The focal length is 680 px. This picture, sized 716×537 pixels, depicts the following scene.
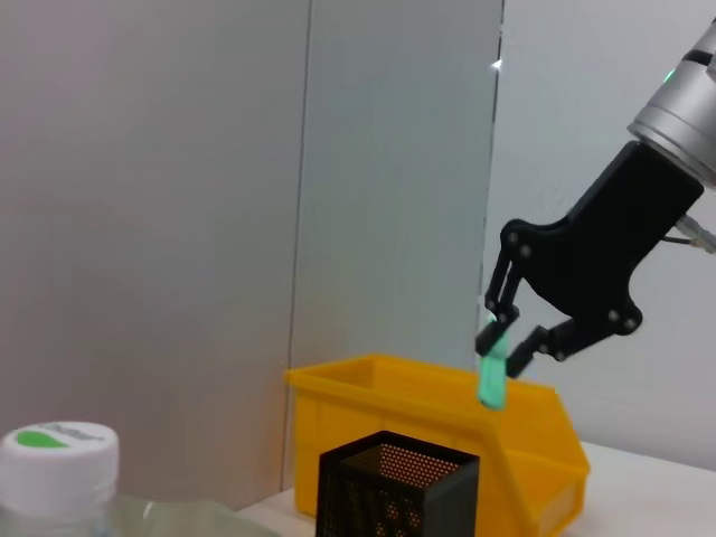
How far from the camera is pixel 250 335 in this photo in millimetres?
570

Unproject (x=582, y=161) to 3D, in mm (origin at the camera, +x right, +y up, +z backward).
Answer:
(295, 140, -872)

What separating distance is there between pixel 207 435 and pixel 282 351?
10.2 cm

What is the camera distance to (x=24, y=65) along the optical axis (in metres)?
0.398

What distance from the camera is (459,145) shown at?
33.71 inches

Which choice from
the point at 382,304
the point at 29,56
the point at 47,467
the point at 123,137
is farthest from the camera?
the point at 382,304

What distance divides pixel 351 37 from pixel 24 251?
1.246 ft

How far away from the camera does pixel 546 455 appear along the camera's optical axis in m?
0.575

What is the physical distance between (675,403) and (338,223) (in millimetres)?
476

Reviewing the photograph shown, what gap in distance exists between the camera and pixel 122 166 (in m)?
0.457

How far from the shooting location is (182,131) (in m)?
0.495

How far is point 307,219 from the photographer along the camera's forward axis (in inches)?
24.39

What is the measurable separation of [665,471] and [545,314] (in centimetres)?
23.2

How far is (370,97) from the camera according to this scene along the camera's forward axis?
68.8 cm

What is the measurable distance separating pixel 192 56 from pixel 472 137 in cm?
47.3

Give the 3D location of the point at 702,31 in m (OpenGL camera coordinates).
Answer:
(0.410, 0.280, -0.801)

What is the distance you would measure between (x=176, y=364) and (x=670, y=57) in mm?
679

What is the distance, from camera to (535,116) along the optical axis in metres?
0.902

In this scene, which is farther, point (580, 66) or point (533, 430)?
point (580, 66)

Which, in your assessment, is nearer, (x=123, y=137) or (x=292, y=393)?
(x=123, y=137)

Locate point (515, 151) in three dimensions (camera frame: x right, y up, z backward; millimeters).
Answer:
(221, 161, -916)

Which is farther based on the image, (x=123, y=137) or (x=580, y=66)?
(x=580, y=66)

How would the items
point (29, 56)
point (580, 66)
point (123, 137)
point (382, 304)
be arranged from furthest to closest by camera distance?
point (580, 66), point (382, 304), point (123, 137), point (29, 56)
